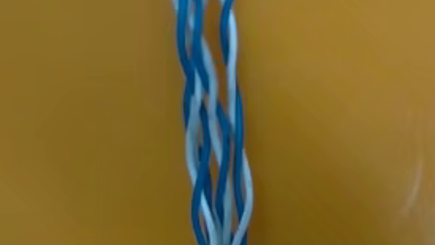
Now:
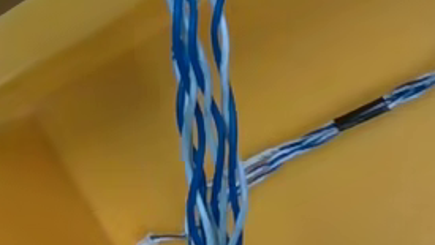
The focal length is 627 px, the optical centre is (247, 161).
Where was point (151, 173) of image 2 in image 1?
out of view
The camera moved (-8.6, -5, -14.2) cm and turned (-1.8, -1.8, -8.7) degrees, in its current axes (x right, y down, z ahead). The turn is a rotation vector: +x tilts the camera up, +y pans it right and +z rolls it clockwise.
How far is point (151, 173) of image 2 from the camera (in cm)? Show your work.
In image 1: out of view, so can't triangulate
Depth by eye ≈ 24.4 cm
